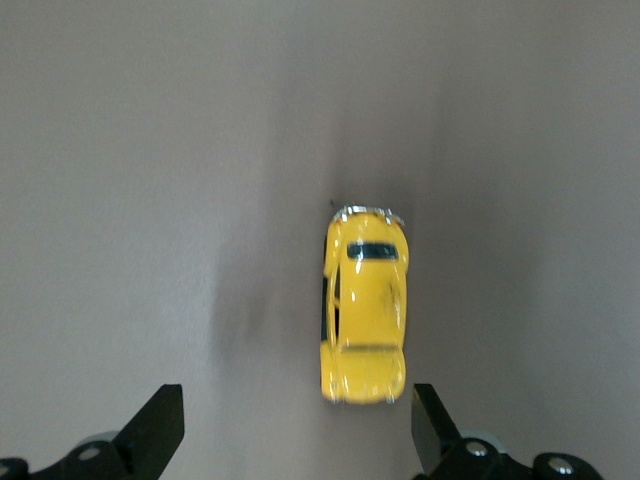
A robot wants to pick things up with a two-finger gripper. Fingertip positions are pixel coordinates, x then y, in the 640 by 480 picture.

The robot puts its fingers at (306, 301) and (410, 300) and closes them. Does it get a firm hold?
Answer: Yes

